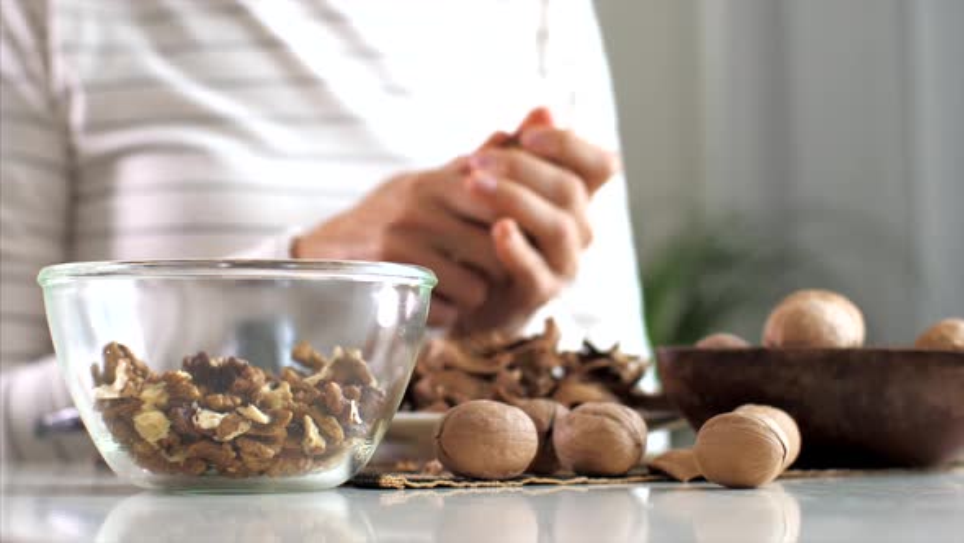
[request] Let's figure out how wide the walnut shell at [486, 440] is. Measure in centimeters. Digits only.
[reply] 4.1
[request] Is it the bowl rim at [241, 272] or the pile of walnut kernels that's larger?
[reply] bowl rim
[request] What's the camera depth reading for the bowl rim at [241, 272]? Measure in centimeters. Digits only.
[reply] 69.6
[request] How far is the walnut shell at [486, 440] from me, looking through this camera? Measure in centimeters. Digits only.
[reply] 72.6
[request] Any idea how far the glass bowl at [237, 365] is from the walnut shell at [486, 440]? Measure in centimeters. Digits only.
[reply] 10.6
